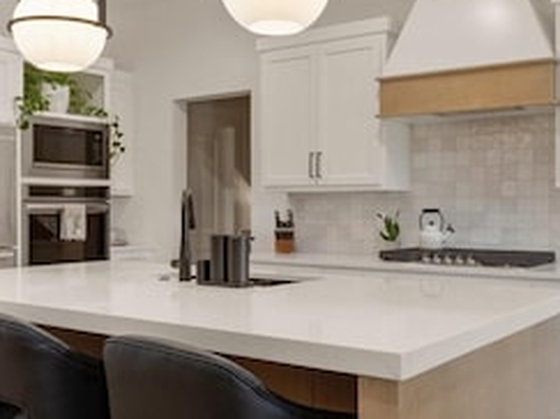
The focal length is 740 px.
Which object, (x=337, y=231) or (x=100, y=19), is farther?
(x=337, y=231)

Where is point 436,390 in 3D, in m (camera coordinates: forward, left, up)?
(1.73, -0.37, -0.43)

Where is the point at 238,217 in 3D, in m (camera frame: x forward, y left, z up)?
(6.19, 0.33, -0.07)

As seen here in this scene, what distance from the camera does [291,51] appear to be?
194 inches

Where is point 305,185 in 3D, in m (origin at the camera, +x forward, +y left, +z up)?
(4.86, -0.18, 0.16)

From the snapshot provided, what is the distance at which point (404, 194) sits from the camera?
15.7 feet

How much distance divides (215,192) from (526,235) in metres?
2.84

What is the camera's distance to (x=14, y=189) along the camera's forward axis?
5.12 m

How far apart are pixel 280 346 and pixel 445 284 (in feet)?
3.94

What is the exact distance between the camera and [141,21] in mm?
6444

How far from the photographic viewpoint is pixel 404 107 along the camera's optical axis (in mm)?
4261

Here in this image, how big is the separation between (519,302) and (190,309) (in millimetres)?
952

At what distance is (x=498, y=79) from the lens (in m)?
3.91

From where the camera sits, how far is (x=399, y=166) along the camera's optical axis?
464 cm

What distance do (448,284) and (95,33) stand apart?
160 cm

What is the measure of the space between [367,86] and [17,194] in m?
2.47

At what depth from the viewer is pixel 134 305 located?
2.20 meters

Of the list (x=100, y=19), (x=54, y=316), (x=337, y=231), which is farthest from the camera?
(x=337, y=231)

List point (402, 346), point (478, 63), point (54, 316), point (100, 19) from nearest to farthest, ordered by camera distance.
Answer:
point (402, 346)
point (54, 316)
point (100, 19)
point (478, 63)

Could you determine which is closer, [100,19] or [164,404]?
[164,404]

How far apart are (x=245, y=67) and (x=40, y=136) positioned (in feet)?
5.10

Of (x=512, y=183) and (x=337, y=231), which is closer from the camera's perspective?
(x=512, y=183)

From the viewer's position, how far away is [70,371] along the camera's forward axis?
201 cm
